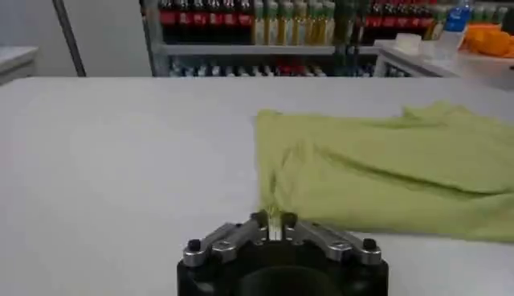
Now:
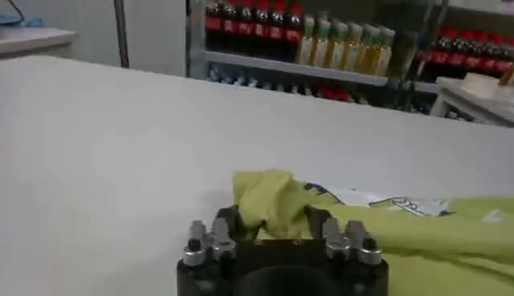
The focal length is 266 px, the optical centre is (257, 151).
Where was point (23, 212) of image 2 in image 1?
[112, 187]
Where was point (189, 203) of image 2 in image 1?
[214, 163]
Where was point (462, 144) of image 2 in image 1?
[386, 95]
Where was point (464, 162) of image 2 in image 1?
[387, 108]
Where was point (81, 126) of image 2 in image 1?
[110, 130]
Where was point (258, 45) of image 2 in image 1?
[214, 33]
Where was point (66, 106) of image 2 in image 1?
[87, 117]
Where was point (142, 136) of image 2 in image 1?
[160, 129]
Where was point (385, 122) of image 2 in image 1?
[332, 88]
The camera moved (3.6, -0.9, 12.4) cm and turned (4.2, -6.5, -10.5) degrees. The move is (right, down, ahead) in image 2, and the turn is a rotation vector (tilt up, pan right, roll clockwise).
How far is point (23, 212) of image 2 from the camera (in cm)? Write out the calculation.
Match in image 1: (112, 187)
Lens distortion: small
Without the rotation = (112, 187) rotated by (-4.2, 6.5, 10.5) degrees = (142, 181)
Disparity in x = 142 - 23 = 119 px
Pixels from centre = 142 - 257 = -115 px
Depth = (focal length * move right - pixels from centre * move ahead) / disparity = (266 * 3.6 - (-115) * 12.4) / 119 = (957.6 - (-1426)) / 119 = 2383.6 / 119 = 20.0 cm
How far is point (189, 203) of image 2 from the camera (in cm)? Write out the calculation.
Match in image 1: (214, 163)
Lens distortion: small
Without the rotation = (214, 163) rotated by (-4.2, 6.5, 10.5) degrees = (241, 177)
Disparity in x = 241 - 189 = 52 px
Pixels from centre = 241 - 257 = -16 px
Depth = (focal length * move right - pixels from centre * move ahead) / disparity = (266 * 3.6 - (-16) * 12.4) / 52 = (957.6 - (-198.4)) / 52 = 1156 / 52 = 22.2 cm
